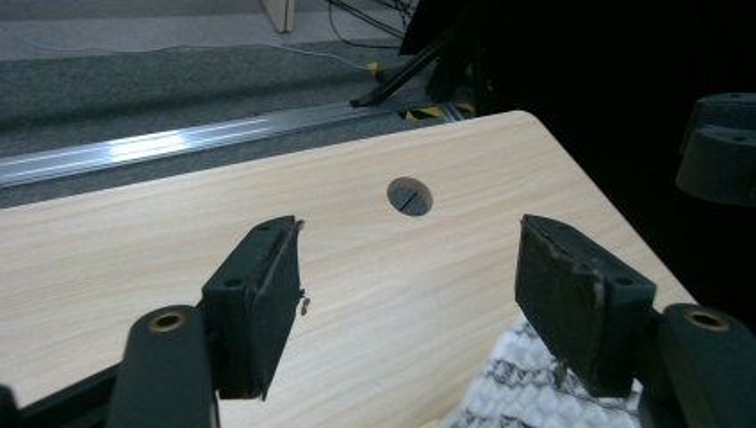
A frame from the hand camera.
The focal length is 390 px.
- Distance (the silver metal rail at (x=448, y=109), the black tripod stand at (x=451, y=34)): 27.8 cm
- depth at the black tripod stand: 124.9 cm
